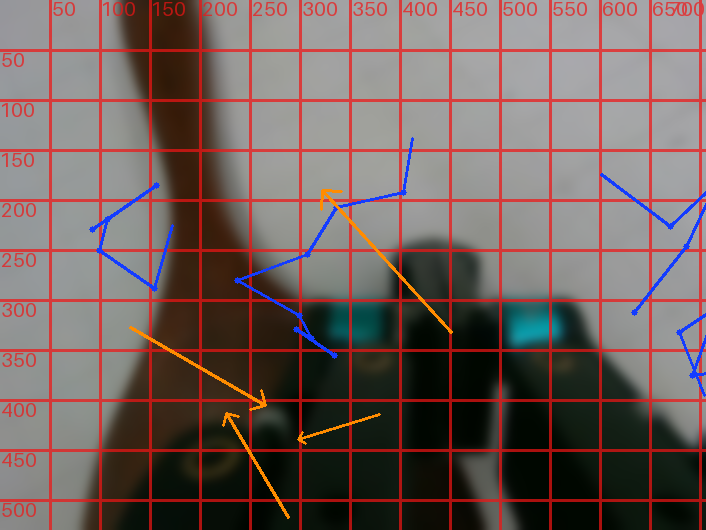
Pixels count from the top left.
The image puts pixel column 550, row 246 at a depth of 112 mm.
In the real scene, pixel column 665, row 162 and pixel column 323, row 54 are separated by 100 mm, point to point.
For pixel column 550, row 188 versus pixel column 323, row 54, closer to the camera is pixel column 550, row 188.
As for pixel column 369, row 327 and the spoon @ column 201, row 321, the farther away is the spoon @ column 201, row 321.
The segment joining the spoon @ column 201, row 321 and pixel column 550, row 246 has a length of 80 mm.
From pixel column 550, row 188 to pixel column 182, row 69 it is 101 mm.
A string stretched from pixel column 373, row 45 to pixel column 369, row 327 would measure 101 mm.
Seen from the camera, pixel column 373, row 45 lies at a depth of 143 mm.
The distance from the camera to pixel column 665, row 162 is 115 mm.
